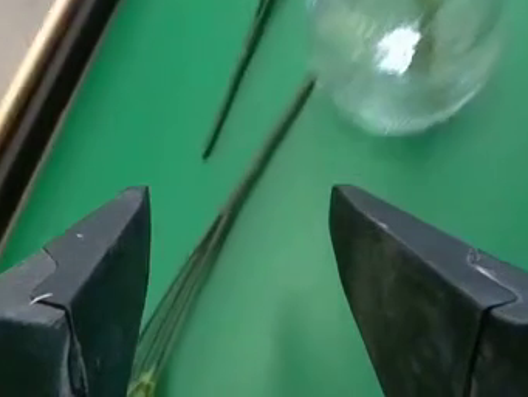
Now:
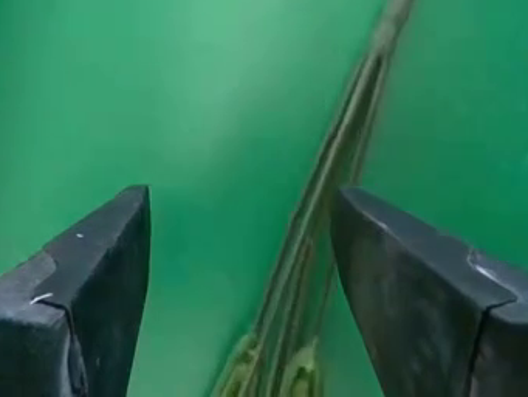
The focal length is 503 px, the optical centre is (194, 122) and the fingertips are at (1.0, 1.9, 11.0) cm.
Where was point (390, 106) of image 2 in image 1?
[236, 239]
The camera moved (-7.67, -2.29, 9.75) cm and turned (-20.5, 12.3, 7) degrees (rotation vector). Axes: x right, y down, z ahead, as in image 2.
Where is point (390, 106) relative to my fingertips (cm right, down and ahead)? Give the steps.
Same point in image 1: (236, 239)
Lens distortion: small
Without the rotation = (236, 239) rotated by (20.5, -12.3, -7) degrees = (130, 57)
Shift in x = 130 - 390 = -260 px
Pixels from centre = 130 - 194 = -64 px
Depth = (focal length * move right - pixels from centre * move ahead) / shift = (503 * (-7.67) - (-64) * 9.75) / (-260) = (-3858.01 - (-624)) / (-260) = -3234.01 / (-260) = 12.4 cm
Right of the camera = (x - centre x) * depth / focal length = (390 - 194) * 12.4 / 503 = 4.8 cm
Down from the camera = (y - centre y) * depth / focal length = (106 - 122) * 12.4 / 503 = -0.4 cm
From the fingertips = (right, down, depth) - fingertips = (4.8, -0.4, 12.4) - (1.0, 1.9, 11.0) = (3.8, -2.3, 1.4) cm
Is that point where the fingertips would close? no
